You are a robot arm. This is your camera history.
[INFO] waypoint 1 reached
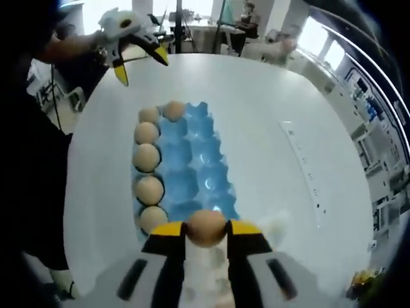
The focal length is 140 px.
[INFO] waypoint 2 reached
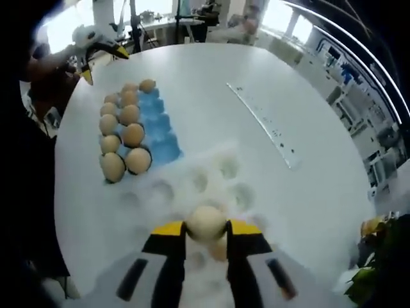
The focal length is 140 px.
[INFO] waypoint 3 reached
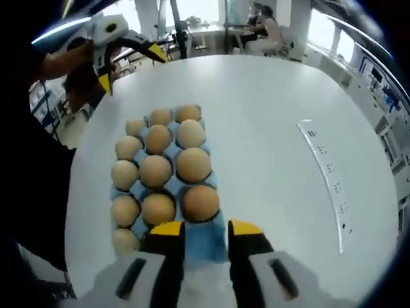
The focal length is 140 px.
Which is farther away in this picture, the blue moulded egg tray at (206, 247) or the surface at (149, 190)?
the surface at (149, 190)
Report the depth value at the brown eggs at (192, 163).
0.141 metres
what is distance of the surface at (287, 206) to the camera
0.154 metres
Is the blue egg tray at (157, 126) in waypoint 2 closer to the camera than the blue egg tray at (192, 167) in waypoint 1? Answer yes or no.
no
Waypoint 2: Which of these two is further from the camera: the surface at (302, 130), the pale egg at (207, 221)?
the surface at (302, 130)
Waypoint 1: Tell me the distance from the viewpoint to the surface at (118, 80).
0.332 metres
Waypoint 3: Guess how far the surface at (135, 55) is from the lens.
2.738 metres
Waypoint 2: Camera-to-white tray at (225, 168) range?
0.203 metres
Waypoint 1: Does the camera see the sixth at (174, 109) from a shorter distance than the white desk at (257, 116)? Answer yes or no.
yes
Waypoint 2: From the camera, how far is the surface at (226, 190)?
0.184 metres
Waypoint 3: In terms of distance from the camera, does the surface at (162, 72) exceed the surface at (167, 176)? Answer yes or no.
yes
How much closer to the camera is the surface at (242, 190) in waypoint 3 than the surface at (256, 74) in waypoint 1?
0.267 metres
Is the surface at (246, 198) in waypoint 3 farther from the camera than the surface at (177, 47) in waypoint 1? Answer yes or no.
no
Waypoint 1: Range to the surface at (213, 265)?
0.135 metres
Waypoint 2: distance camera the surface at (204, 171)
0.193 metres
